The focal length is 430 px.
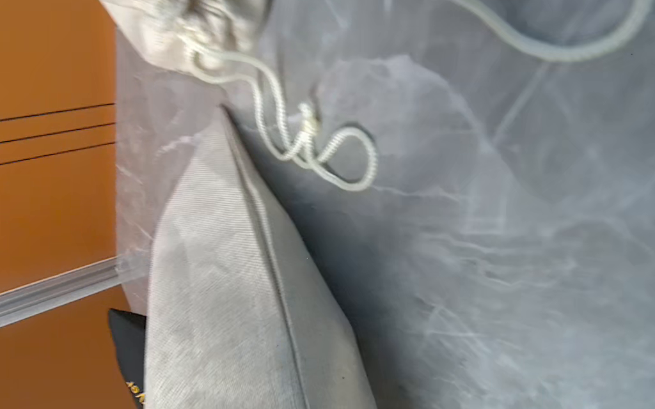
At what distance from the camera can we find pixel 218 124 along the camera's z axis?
276mm

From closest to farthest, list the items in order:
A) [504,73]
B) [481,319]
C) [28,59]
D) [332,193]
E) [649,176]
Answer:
[649,176]
[504,73]
[481,319]
[332,193]
[28,59]

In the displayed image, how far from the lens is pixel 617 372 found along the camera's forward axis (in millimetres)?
142

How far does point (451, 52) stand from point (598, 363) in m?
0.104

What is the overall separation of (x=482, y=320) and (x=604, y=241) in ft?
0.173

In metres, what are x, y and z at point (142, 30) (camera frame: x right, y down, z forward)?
(-0.087, -0.075, 0.192)

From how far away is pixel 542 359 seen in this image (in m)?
0.159

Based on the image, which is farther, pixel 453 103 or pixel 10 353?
pixel 10 353

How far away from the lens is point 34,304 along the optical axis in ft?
2.452

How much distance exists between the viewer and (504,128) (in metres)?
0.150

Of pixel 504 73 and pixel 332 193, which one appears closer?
pixel 504 73

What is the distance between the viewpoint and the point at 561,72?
0.135 m

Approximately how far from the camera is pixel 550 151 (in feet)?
0.465

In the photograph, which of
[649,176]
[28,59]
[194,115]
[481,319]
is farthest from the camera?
[28,59]

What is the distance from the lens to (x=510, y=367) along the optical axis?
0.556ft

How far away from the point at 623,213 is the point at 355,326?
13.8 centimetres

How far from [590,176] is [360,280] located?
0.114 meters

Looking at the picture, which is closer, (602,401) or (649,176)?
(649,176)

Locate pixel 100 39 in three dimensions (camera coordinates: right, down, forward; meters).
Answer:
(-0.276, -0.186, 0.491)

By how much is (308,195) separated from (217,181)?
5.4 cm

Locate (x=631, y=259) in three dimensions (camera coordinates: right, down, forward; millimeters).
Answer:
(82, 14, 133)

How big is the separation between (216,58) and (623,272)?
0.173 meters

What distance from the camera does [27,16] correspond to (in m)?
0.421
